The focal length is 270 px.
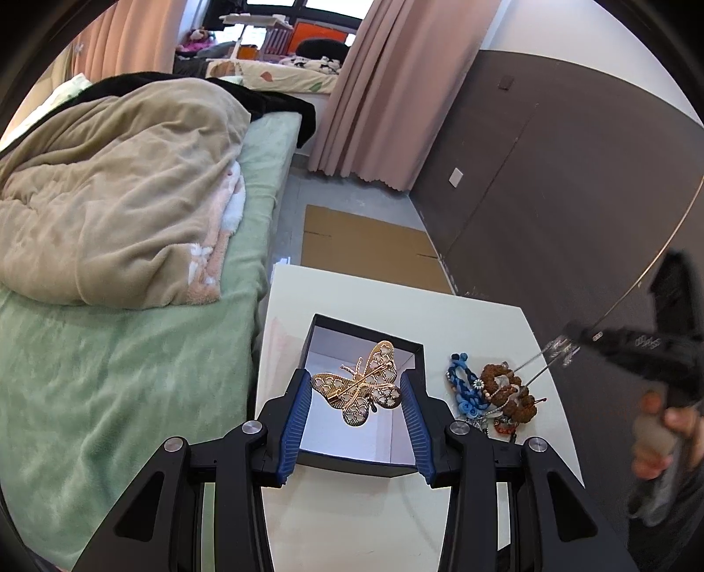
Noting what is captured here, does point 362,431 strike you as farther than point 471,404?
No

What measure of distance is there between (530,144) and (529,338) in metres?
0.86

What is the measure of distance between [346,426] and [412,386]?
0.15m

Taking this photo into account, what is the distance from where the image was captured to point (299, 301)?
1.006ft

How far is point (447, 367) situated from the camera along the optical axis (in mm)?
314

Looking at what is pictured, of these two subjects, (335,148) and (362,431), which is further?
(335,148)

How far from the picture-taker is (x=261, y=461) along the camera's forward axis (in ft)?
0.22

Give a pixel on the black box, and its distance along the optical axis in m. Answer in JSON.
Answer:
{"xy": [407, 467], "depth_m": 0.167}

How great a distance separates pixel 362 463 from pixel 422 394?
0.10 meters

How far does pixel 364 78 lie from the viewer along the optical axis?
1031 mm

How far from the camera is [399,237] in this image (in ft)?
4.41

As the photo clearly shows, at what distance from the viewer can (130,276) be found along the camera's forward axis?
0.652ft

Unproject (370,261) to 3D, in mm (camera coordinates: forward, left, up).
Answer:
(1131, -66, 187)

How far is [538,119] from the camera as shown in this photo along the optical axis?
26.94 inches

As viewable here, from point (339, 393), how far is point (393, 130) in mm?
1620

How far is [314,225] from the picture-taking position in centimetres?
118.6

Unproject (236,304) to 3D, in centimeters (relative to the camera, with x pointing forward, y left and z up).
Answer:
(28.4, 13.2, 0.1)

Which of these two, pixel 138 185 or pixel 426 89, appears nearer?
pixel 138 185
